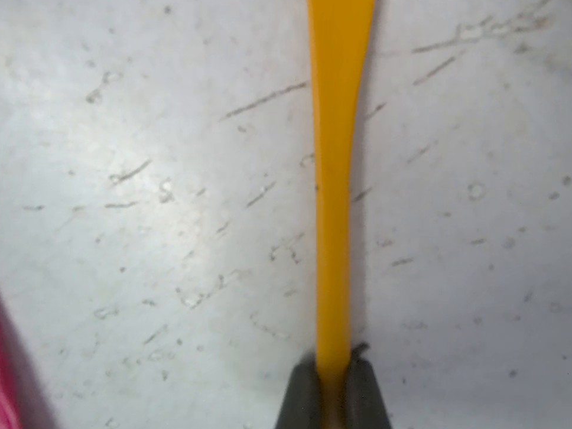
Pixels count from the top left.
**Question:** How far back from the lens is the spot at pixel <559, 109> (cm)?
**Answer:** 7.0 centimetres

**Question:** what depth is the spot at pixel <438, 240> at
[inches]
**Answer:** 3.3 inches

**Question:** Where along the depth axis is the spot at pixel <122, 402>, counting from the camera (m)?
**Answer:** 0.110 metres

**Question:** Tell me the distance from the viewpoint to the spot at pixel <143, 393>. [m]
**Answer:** 0.108 metres

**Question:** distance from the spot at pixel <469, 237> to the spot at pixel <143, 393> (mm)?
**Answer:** 85 millimetres

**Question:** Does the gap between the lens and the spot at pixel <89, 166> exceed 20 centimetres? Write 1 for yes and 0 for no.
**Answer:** 0

